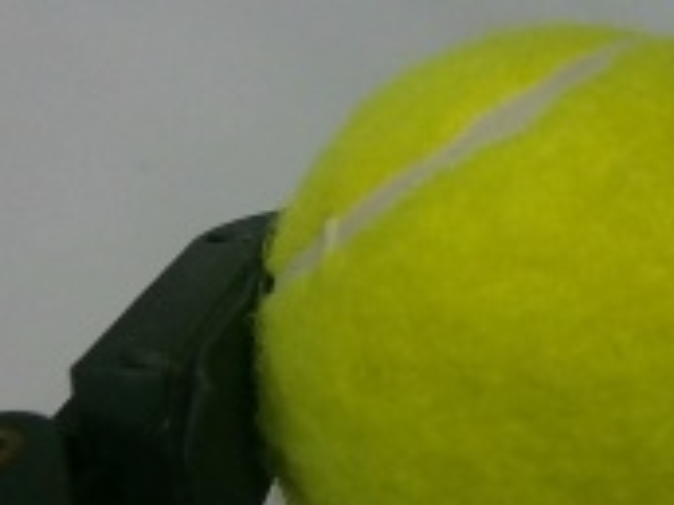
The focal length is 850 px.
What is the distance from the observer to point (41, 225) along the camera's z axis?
193 millimetres

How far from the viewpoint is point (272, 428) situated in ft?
0.274

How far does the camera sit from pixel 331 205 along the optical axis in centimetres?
7.7

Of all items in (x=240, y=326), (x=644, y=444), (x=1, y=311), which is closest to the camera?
(x=644, y=444)

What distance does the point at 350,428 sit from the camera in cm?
7.3

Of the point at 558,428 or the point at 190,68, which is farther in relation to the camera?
the point at 190,68

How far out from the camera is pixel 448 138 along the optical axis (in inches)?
2.81

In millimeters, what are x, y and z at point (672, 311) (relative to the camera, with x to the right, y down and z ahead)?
(25, 5, 62)

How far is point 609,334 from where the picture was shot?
63mm

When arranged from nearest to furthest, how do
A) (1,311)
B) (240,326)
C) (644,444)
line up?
(644,444) < (240,326) < (1,311)

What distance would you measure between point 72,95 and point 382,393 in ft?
0.504

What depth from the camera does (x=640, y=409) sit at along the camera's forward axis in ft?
0.203

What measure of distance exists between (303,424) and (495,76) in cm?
3.5

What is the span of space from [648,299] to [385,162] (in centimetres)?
2.5

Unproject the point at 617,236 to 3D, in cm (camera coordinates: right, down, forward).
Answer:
(2.2, -0.1, 6.3)

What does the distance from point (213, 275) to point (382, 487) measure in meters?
0.028

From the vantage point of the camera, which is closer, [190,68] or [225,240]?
[225,240]

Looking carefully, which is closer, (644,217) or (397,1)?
(644,217)

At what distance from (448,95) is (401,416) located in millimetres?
28

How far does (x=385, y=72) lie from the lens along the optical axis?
19.6 centimetres

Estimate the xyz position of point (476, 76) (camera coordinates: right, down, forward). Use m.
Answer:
(0.012, -0.016, 0.075)

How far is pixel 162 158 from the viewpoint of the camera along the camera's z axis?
0.195 meters
